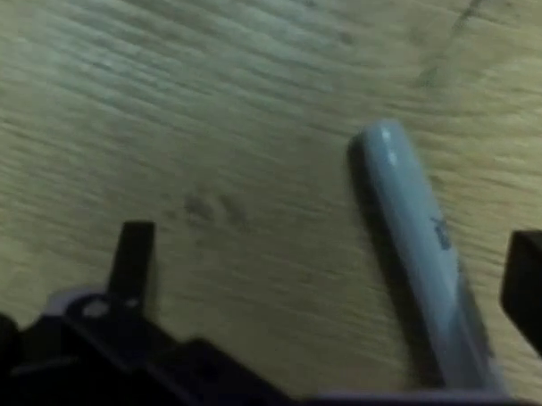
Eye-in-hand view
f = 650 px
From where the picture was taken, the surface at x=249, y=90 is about 0.194 meters away.
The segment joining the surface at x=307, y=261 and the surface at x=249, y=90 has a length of 0.053 meters.
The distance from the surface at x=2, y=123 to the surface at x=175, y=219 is 0.057 meters.
